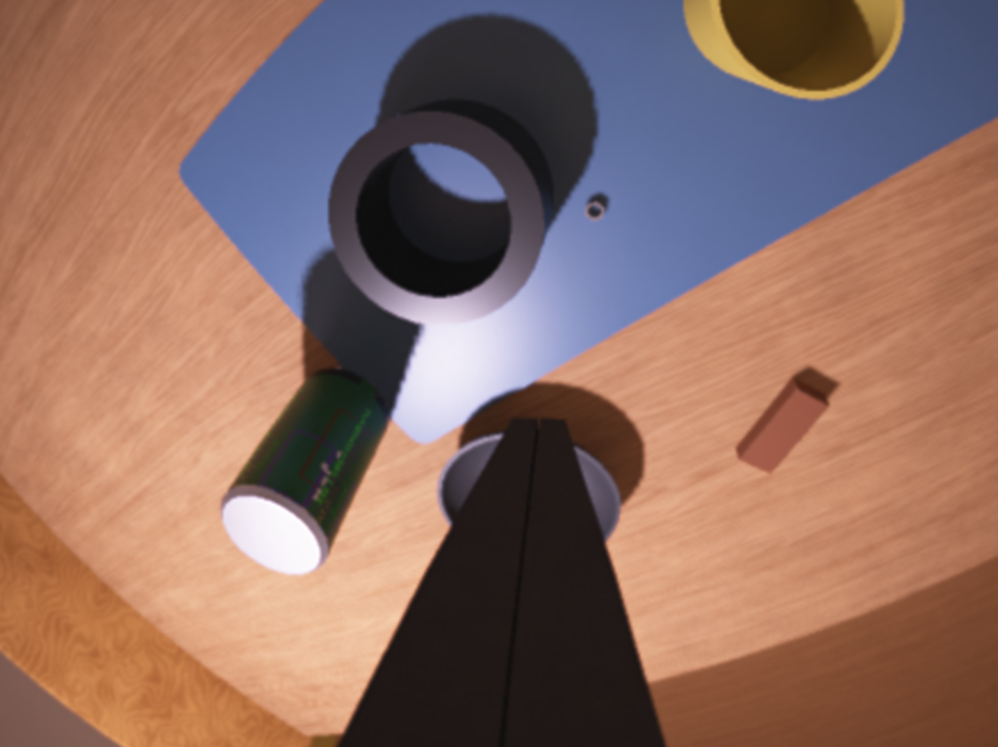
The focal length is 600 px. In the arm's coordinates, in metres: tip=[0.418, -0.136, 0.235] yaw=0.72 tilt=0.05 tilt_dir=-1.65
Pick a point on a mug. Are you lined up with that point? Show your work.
Mug: at (796, 26)
Spot straight below the gripper: (579, 216)
Error right in the picture ~ 0.103 m
Error up in the picture ~ 0.109 m
Picture right, in the arm's axes = (cos(yaw), sin(yaw)) = (cos(0.72), sin(0.72)) = (0.752, 0.659)
Picture up, in the arm's axes = (-sin(yaw), cos(yaw)) = (-0.659, 0.752)
Move = error right * picture right + error up * picture up = 0.103 * (0.752, 0.659) + 0.109 * (-0.659, 0.752) = (0.006, 0.150) m
Goal = tip + move = (0.418, -0.136) + (0.006, 0.150) = (0.424, 0.014) m
Length of the move = sqrt(0.006**2 + 0.150**2) = 0.150 m
Lined up (within 0.02 m)? 0.150 >= 0.02, so no
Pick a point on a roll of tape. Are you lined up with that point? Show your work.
Roll of tape: at (397, 256)
Spot straight below the gripper: (579, 216)
Error right in the picture ~ -0.094 m
Error up in the picture ~ -0.015 m
Picture right, in the arm's axes = (cos(yaw), sin(yaw)) = (cos(0.72), sin(0.72)) = (0.752, 0.659)
Picture up, in the arm's axes = (-sin(yaw), cos(yaw)) = (-0.659, 0.752)
Move = error right * picture right + error up * picture up = -0.094 * (0.752, 0.659) + (-0.015) * (-0.659, 0.752) = (-0.061, -0.073) m
Goal = tip + move = (0.418, -0.136) + (-0.061, -0.073) = (0.357, -0.209) m
Length of the move = sqrt((-0.061)**2 + (-0.073)**2) = 0.095 m
Lined up (within 0.02 m)? 0.095 >= 0.02, so no
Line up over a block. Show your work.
Block: at (782, 427)
Spot straight below the gripper: (579, 216)
Error right in the picture ~ 0.129 m
Error up in the picture ~ -0.123 m
Picture right, in the arm's axes = (cos(yaw), sin(yaw)) = (cos(0.72), sin(0.72)) = (0.752, 0.659)
Picture up, in the arm's axes = (-sin(yaw), cos(yaw)) = (-0.659, 0.752)
Move = error right * picture right + error up * picture up = 0.129 * (0.752, 0.659) + (-0.123) * (-0.659, 0.752) = (0.178, -0.007) m
Goal = tip + move = (0.418, -0.136) + (0.178, -0.007) = (0.596, -0.143) m
Length of the move = sqrt(0.178**2 + (-0.007)**2) = 0.178 m
Lined up already (within 0.02 m)? 0.178 >= 0.02, so no
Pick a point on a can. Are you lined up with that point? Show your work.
Can: at (306, 472)
Spot straight below the gripper: (579, 216)
Error right in the picture ~ -0.136 m
Error up in the picture ~ -0.104 m
Picture right, in the arm's axes = (cos(yaw), sin(yaw)) = (cos(0.72), sin(0.72)) = (0.752, 0.659)
Picture up, in the arm's axes = (-sin(yaw), cos(yaw)) = (-0.659, 0.752)
Move = error right * picture right + error up * picture up = -0.136 * (0.752, 0.659) + (-0.104) * (-0.659, 0.752) = (-0.034, -0.168) m
Goal = tip + move = (0.418, -0.136) + (-0.034, -0.168) = (0.384, -0.304) m
Length of the move = sqrt((-0.034)**2 + (-0.168)**2) = 0.171 m
Lined up (within 0.02 m)? 0.171 >= 0.02, so no
